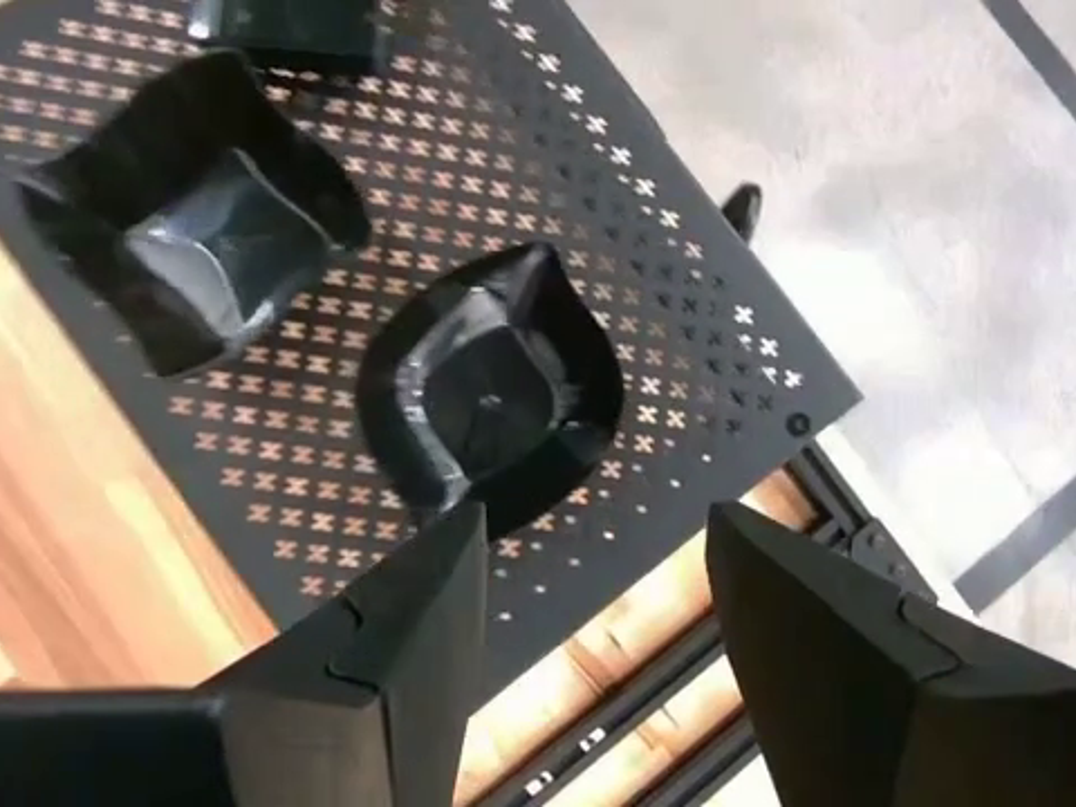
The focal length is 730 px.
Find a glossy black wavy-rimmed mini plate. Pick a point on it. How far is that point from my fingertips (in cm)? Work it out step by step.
Where the fingertips would meet: at (610, 527), depth ≈ 10.9 cm
Glossy black wavy-rimmed mini plate: at (198, 209), depth ≈ 26.4 cm
Forward = object depth - fingertip depth = 26.4 - 10.9 = 15.5 cm
Right of the fingertips ≈ -13.5 cm
Down from the fingertips ≈ -8.9 cm
Straight-line distance = sqrt(forward^2 + right^2 + down^2) = sqrt(15.5^2 + (-13.5)^2 + (-8.9)^2) = 22.4 cm
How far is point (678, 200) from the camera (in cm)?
28.9
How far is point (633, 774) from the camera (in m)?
0.398
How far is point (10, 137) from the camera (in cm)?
26.5
